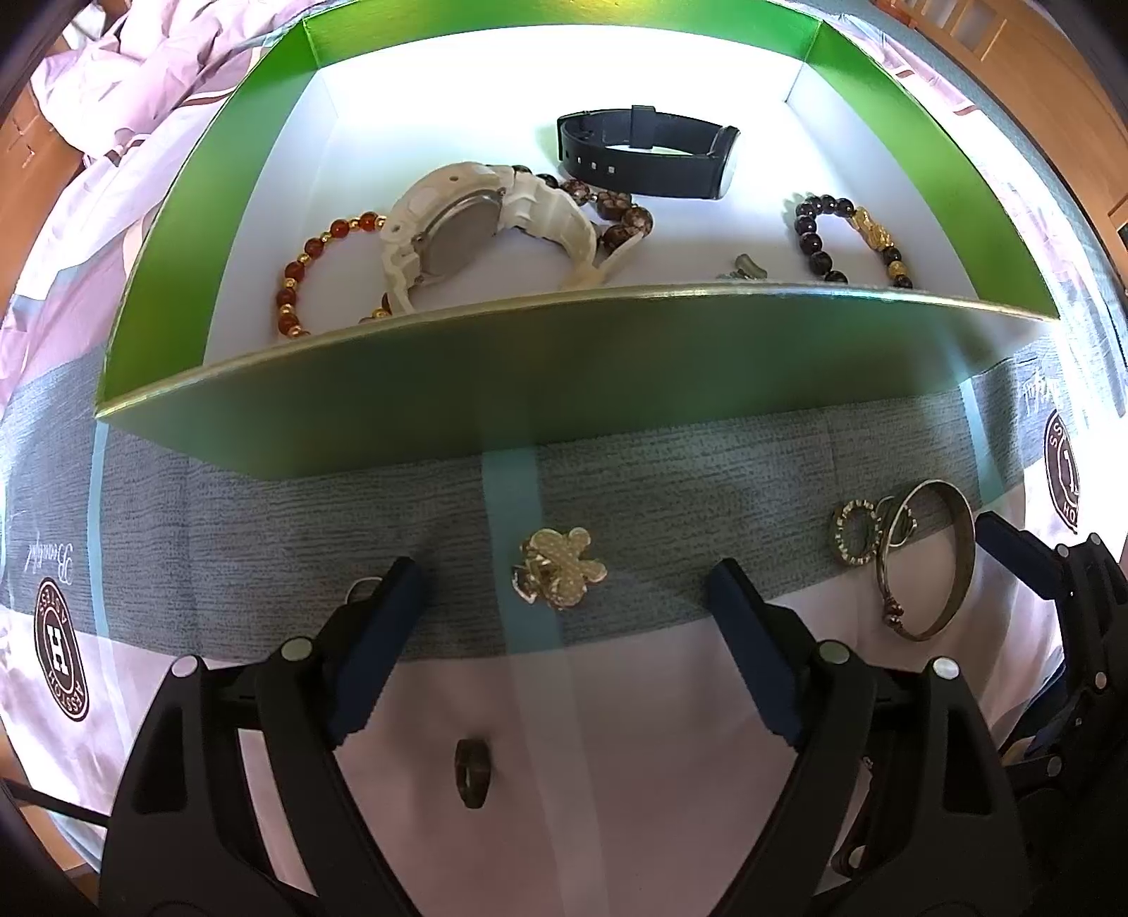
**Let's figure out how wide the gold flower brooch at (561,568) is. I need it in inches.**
approximately 1.0 in

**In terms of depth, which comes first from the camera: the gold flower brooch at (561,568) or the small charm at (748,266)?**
the gold flower brooch

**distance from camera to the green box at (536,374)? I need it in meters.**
approximately 0.074 m

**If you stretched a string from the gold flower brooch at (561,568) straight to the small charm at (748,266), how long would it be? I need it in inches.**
approximately 4.8 in

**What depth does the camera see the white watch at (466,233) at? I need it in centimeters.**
approximately 11.8 cm

